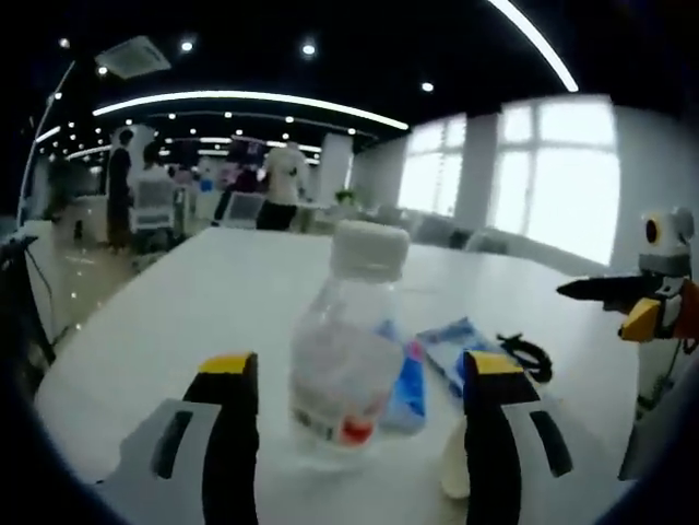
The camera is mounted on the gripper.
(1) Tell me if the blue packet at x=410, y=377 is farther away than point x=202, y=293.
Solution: no
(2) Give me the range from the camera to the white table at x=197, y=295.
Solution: approximately 12.6 inches
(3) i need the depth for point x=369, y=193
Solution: approximately 231.1 inches
